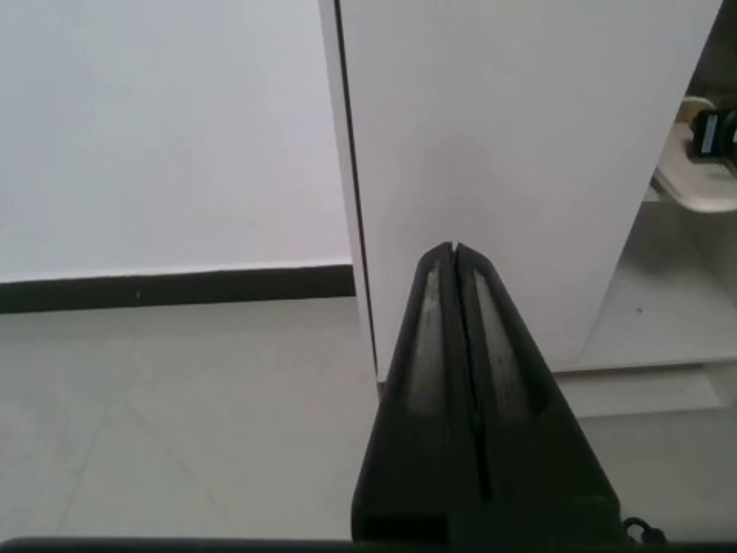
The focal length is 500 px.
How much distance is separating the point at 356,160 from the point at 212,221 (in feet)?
1.489

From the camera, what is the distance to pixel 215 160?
0.701 metres

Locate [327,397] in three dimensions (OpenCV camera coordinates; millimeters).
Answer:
(-61, 182, 759)

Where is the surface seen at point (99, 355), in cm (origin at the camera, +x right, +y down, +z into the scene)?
(-43.2, 12.8, 83.8)

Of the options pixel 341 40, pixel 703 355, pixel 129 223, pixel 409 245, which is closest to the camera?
pixel 341 40

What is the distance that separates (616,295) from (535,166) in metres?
0.361

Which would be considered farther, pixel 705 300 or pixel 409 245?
pixel 705 300

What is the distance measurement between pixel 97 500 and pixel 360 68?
0.662 metres

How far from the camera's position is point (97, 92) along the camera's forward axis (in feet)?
2.102

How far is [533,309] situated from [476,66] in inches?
10.67

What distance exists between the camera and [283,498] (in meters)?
0.666

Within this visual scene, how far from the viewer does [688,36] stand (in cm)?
31.4

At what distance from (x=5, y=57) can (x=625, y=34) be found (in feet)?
2.191

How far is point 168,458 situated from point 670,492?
0.690 metres

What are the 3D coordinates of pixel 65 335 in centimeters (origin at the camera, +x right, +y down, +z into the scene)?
(-50.2, 9.9, 86.9)

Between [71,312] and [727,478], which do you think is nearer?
[727,478]

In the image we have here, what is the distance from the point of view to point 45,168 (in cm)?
71.5

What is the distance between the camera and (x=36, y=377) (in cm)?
82.0

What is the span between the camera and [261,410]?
0.753m

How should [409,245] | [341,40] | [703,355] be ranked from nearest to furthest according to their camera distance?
[341,40] < [409,245] < [703,355]

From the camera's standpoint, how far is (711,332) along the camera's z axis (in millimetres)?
619

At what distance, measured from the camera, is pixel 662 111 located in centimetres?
35.3

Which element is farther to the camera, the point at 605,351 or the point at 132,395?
the point at 132,395
